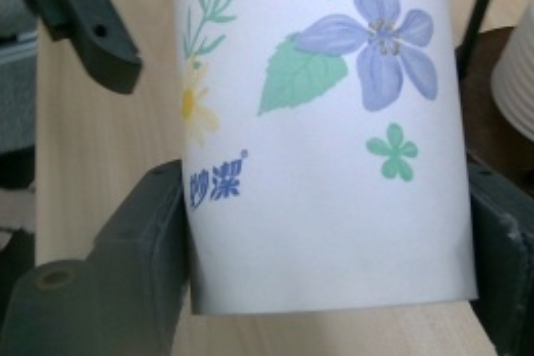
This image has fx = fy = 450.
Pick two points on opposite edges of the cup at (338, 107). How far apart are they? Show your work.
Actual size ≈ 4.6 cm
Endpoints: (184, 120), (458, 98)
Size in the image = sqrt((458 - 184)^2 + (120 - 98)^2) = 275 px
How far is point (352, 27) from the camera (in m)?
0.065
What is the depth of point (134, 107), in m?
0.236
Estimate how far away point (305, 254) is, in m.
0.063
